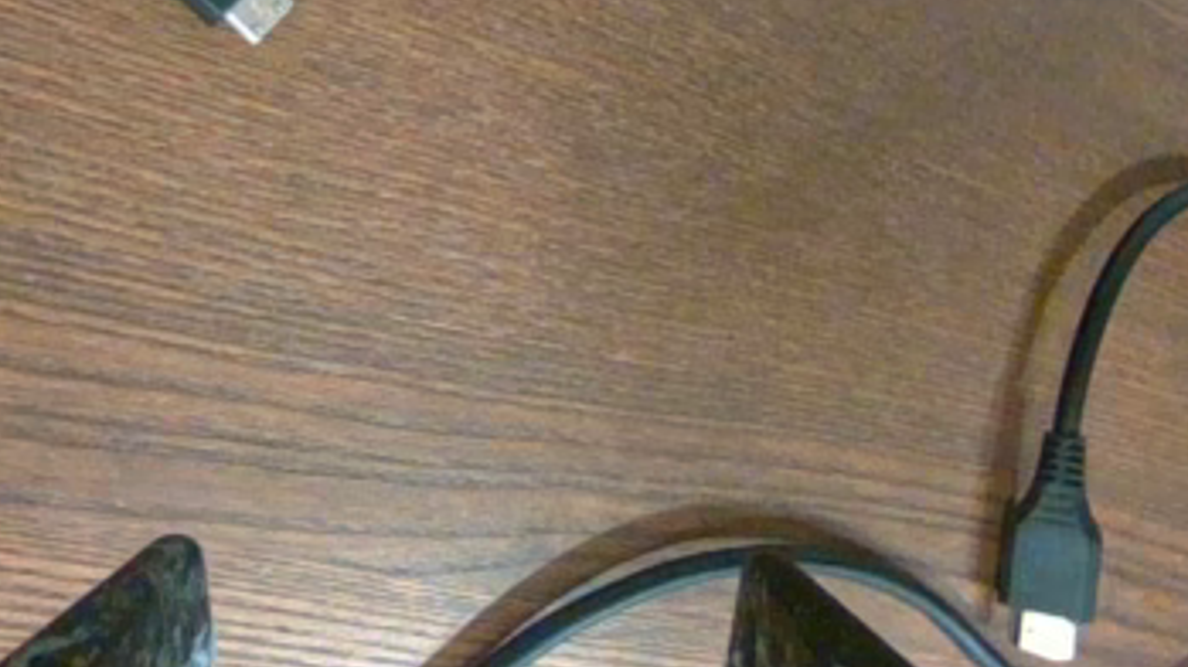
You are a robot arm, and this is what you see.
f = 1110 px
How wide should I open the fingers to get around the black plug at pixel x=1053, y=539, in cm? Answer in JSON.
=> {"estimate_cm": 2.1}
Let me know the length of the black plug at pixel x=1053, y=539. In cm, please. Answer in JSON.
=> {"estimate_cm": 5.4}
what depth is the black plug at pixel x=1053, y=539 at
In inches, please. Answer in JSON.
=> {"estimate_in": 10.1}
